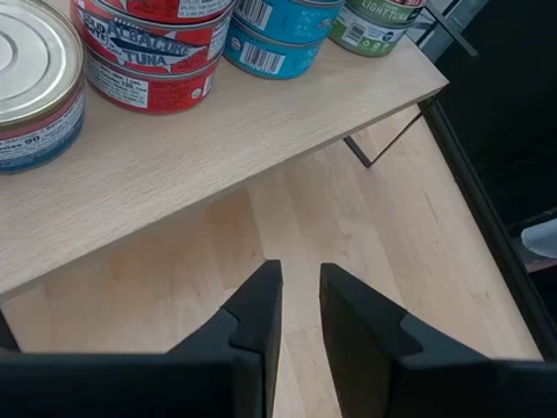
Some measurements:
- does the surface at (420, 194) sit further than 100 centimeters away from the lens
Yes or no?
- no
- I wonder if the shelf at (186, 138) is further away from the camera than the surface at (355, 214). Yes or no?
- no
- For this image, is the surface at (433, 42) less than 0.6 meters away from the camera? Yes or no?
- no
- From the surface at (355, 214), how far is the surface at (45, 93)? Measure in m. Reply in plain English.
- The 3D distance between the surface at (355, 214) and the surface at (45, 93) comes to 0.334 meters.
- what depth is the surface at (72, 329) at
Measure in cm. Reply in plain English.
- The depth of the surface at (72, 329) is 28.5 centimeters.
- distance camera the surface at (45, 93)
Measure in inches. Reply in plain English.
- The surface at (45, 93) is at a depth of 6.4 inches.
